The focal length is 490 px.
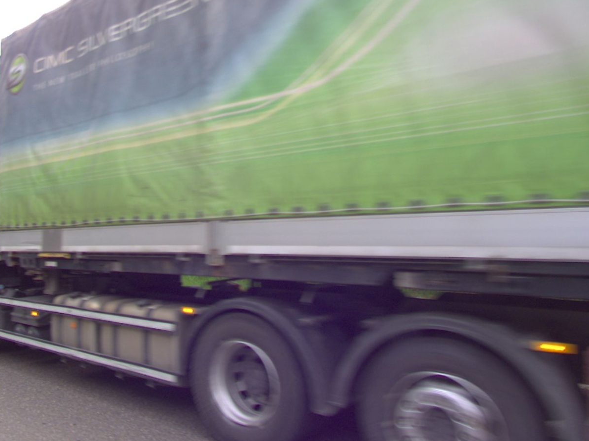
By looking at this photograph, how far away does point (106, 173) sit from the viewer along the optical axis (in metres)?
4.25

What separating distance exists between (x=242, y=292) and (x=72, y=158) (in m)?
2.29

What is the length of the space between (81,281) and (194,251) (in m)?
2.56

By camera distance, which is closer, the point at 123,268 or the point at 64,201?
the point at 123,268

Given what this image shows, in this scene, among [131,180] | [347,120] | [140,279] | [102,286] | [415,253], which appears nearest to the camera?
[415,253]

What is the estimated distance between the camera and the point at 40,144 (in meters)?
5.21

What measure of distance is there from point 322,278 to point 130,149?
2063mm

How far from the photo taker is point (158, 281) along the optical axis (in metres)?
5.02

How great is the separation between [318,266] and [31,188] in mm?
3695

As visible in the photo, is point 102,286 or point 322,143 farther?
point 102,286

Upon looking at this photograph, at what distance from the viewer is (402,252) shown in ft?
9.21

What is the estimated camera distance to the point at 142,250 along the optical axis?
400cm

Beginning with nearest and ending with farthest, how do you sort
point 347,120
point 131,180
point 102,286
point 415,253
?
1. point 415,253
2. point 347,120
3. point 131,180
4. point 102,286

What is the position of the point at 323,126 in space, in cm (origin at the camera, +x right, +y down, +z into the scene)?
(17, -57, 316)

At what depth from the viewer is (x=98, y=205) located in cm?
433

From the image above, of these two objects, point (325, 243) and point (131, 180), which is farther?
point (131, 180)

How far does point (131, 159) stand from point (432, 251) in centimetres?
260

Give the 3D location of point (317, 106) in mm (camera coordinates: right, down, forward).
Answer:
(141, -707, 3182)

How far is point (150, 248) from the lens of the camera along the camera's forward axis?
3.94m

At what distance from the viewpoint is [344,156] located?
3.07 meters

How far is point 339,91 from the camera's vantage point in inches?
123

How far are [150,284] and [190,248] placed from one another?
155 centimetres

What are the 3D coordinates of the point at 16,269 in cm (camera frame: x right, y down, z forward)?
(-315, 54, 516)
